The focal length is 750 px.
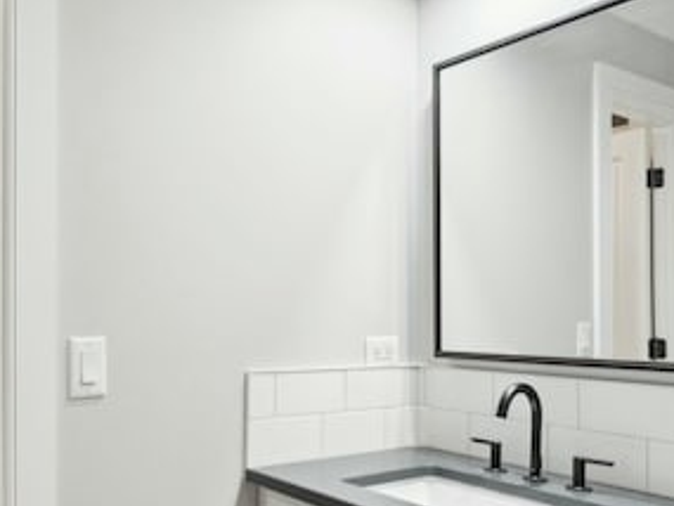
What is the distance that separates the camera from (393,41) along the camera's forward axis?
6.87 ft

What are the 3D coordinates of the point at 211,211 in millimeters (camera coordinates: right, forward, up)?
(-286, 1677, 91)

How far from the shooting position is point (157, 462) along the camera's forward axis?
1547 millimetres

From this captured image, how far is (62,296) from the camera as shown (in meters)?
1.43

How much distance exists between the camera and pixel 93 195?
1.49 m

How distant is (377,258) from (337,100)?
16.4 inches

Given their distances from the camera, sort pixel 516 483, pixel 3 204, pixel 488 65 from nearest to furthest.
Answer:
pixel 3 204 → pixel 516 483 → pixel 488 65

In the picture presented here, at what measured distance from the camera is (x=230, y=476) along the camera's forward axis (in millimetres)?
1670

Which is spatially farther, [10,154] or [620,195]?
[620,195]

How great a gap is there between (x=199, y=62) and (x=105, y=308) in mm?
588

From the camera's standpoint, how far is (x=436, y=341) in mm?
2040

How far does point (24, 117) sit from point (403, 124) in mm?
1041

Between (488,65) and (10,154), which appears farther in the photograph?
(488,65)

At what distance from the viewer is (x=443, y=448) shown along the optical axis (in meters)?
2.00

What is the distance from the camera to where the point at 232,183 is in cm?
172

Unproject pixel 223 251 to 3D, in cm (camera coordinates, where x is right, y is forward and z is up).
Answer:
(-26, 169, 0)

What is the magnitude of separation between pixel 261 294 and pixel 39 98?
653mm

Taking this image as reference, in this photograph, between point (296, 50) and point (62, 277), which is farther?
point (296, 50)

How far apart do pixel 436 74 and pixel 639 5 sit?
54 cm

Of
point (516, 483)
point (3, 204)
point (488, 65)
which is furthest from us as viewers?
point (488, 65)

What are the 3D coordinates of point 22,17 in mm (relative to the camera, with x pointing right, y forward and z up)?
(-595, 1397, 442)

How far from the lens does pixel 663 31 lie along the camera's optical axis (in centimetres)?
166

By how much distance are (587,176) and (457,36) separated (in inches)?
21.2
